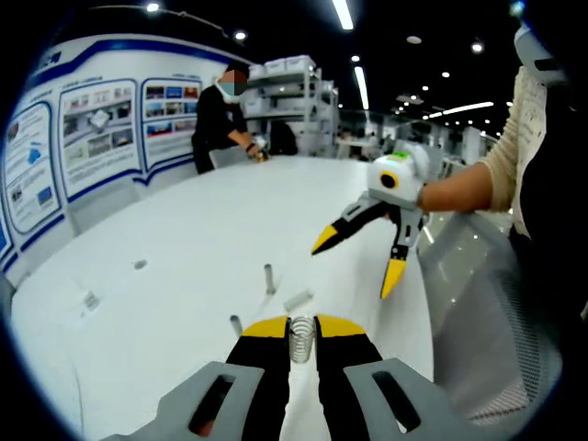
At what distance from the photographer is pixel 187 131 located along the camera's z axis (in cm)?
200.7

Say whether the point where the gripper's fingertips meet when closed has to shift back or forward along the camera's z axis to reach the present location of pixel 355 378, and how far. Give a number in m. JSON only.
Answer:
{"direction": "back", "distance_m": 0.069}

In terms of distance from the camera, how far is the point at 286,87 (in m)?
3.159

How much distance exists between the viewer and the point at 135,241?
1.425ft

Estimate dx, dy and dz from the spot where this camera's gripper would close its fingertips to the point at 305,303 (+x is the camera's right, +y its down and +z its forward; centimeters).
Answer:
(1.0, 6.7, 17.7)

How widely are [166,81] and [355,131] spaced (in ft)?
17.502

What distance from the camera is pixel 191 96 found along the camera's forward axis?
72.39 inches

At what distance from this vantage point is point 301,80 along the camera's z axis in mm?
2125

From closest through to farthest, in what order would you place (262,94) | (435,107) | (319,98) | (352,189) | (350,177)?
(352,189) → (350,177) → (319,98) → (262,94) → (435,107)

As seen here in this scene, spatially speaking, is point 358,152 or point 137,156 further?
point 358,152

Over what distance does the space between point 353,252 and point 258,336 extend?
366mm

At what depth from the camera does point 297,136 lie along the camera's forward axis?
7.483 ft

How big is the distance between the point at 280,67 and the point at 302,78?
333mm

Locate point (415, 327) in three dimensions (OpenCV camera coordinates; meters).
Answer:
(0.183, 0.158, 0.230)

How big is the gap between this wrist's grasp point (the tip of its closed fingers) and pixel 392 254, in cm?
15.2

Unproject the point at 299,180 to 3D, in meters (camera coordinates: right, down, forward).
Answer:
(0.009, -0.221, 0.953)

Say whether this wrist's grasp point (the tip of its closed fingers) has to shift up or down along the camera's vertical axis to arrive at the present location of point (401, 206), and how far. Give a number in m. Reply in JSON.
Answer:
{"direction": "up", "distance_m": 0.085}

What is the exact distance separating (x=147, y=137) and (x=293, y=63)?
6.356ft

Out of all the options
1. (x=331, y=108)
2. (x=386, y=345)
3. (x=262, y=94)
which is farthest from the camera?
(x=262, y=94)

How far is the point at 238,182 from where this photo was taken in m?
0.938

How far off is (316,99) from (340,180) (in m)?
2.146

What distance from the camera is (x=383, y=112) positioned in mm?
4964

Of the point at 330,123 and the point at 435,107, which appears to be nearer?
the point at 330,123

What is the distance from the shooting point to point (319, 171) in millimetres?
1155

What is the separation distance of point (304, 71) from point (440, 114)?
523.1cm

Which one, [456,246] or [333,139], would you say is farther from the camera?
[333,139]

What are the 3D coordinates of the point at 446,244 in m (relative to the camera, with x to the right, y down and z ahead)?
(0.317, 0.042, 0.326)
